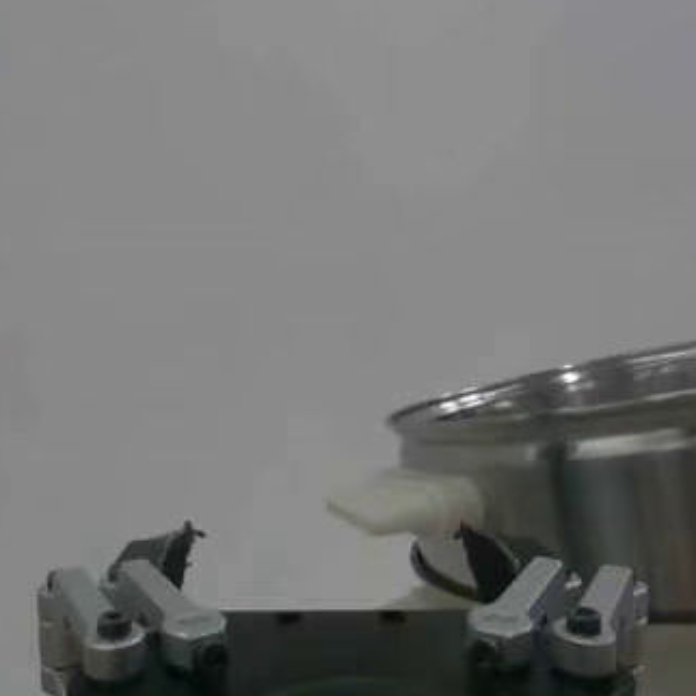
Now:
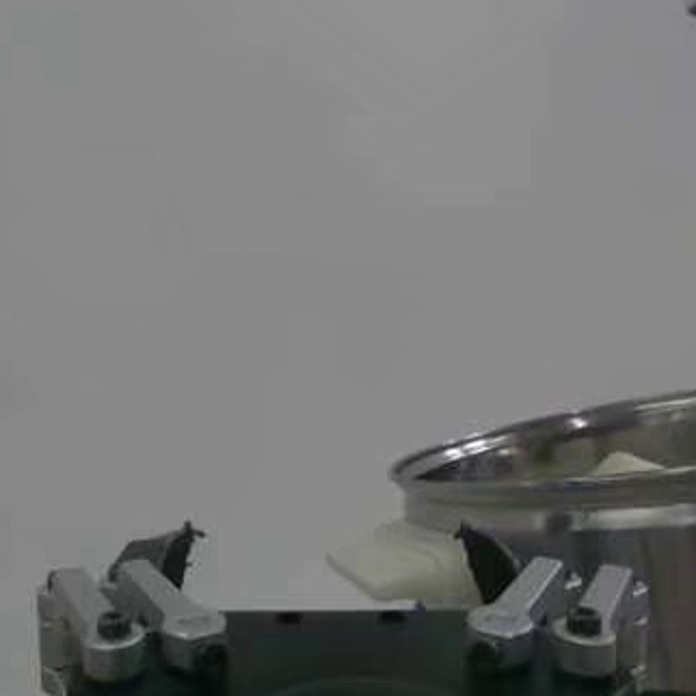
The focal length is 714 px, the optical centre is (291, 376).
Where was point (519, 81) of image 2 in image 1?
[510, 44]
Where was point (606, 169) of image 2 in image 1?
[596, 132]
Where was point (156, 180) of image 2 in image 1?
[149, 148]
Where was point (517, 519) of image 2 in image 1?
[510, 453]
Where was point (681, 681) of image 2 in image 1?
[667, 600]
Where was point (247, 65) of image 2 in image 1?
[237, 31]
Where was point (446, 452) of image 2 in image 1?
[442, 405]
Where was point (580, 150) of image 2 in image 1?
[570, 113]
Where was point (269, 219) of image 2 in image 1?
[261, 186]
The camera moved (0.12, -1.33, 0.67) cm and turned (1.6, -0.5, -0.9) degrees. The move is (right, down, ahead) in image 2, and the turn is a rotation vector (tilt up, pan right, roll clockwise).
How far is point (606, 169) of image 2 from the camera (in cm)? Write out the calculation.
Same point in image 1: (596, 132)
Lens distortion: small
With the camera's turn undone = (596, 132) rotated by (-1.6, 0.5, 0.9) degrees = (604, 158)
Disparity in y = 158 − 169 = -11 px
Pixels from centre = 158 − 376 = -218 px
Depth = (focal length × move down − pixels from centre × move ahead) ÷ disparity = (714 × (-1.33) − (-218) × 0.67) ÷ (-11) = (-949.62 − (-146.06)) ÷ (-11) = -803.56 ÷ (-11) = 73.1 cm
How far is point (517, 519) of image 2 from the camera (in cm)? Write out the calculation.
Same point in image 1: (510, 453)
Lens distortion: small
With the camera's turn undone = (510, 453) rotated by (-1.6, 0.5, 0.9) degrees = (516, 477)
Disparity in y = 477 − 519 = -42 px
Pixels from centre = 477 − 376 = 101 px
Depth = (focal length × move down − pixels from centre × move ahead) ÷ disparity = (714 × (-1.33) − 101 × 0.67) ÷ (-42) = (-949.62 − 67.67) ÷ (-42) = -1017.29 ÷ (-42) = 24.2 cm
